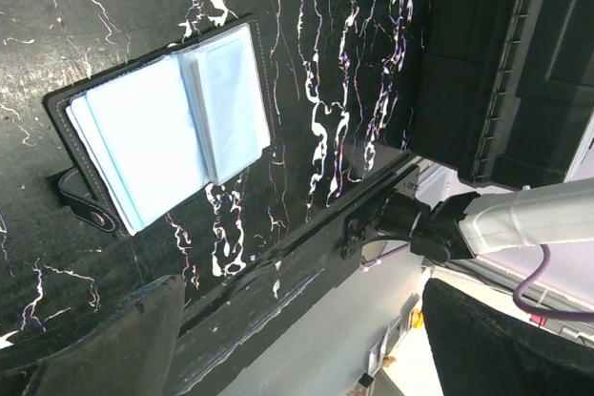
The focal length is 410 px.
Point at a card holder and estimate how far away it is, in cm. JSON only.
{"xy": [164, 124], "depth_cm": 26.5}
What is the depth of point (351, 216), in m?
0.548
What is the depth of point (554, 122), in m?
0.464
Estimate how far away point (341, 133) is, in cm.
45.2
